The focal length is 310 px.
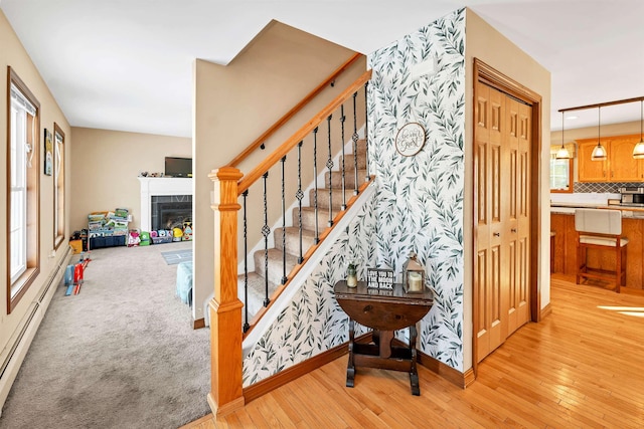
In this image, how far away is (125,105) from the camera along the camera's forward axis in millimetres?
4715

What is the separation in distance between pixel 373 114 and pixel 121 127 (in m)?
5.95

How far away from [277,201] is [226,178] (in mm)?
1523

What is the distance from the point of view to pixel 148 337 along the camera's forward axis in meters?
2.67

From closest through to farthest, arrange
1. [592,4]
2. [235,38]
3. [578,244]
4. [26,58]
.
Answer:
[592,4], [235,38], [26,58], [578,244]

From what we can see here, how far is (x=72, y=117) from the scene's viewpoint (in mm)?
5461

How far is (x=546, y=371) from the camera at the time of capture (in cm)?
212

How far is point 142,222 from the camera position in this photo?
22.7 feet

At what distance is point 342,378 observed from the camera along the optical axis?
2.07 metres

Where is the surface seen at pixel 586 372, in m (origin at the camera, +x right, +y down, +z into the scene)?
(1.78, 1.06, 2.11)

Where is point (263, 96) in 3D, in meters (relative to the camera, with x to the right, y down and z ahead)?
(-0.59, -1.18, 3.14)

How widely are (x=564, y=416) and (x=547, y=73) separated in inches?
110

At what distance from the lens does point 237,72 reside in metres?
2.98

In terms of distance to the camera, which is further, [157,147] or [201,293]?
[157,147]

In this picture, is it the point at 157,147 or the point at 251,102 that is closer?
the point at 251,102

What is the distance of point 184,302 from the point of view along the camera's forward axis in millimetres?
3381

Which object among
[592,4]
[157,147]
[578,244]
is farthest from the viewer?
[157,147]

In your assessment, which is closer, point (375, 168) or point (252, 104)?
point (375, 168)

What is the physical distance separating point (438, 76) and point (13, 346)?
346 cm

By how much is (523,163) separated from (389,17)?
5.51 ft

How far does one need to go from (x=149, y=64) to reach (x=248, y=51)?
992 millimetres

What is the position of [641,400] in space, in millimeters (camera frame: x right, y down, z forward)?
(1869, 1089, 1839)

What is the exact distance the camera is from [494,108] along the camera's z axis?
2.33 m
